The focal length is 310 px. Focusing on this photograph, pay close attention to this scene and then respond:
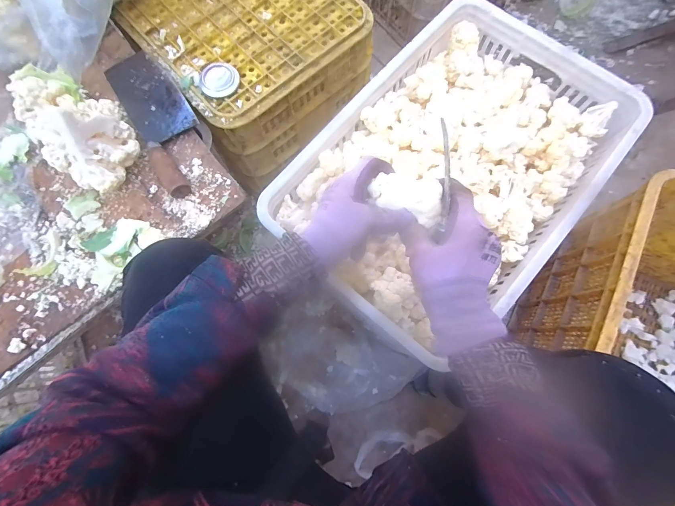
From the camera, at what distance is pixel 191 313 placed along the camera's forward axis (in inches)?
10.48

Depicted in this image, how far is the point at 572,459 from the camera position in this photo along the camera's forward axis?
0.726ft

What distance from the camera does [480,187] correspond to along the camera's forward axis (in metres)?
0.491

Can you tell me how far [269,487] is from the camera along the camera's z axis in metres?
0.297

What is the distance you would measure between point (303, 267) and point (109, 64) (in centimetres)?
56.9

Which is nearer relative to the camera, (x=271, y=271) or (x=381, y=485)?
(x=271, y=271)

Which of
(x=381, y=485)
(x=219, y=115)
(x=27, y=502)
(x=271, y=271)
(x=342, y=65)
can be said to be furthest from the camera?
(x=342, y=65)

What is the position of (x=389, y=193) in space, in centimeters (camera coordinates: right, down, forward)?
(5.2, -5.8, 31.1)

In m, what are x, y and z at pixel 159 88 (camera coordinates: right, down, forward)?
(-0.290, -0.268, 0.513)

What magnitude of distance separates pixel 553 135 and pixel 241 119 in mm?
510

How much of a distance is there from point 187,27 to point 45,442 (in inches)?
26.03

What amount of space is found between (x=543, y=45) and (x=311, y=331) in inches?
26.45

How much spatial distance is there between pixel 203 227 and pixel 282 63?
1.027ft

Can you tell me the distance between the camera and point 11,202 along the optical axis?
471mm

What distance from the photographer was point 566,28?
93.6 cm

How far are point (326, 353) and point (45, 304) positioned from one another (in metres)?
0.471

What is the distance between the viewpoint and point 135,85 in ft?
1.690

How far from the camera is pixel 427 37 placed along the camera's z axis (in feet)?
1.764

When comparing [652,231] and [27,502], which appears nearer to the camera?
[27,502]

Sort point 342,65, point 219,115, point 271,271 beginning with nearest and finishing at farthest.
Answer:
point 271,271
point 219,115
point 342,65

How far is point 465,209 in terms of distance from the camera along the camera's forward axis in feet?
0.846

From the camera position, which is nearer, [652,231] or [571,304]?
[571,304]

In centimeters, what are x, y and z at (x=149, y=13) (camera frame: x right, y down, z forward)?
(-35.1, -44.8, 59.0)
